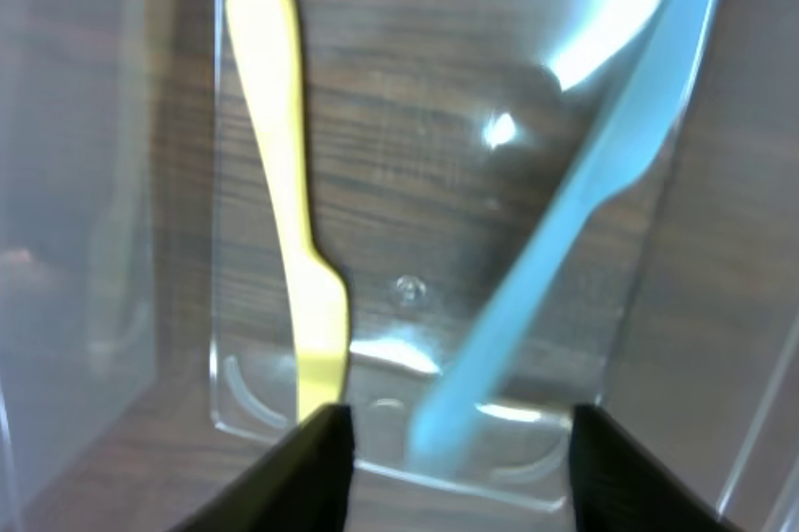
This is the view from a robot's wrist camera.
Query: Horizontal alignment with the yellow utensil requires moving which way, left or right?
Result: left
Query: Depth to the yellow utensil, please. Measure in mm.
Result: 169 millimetres
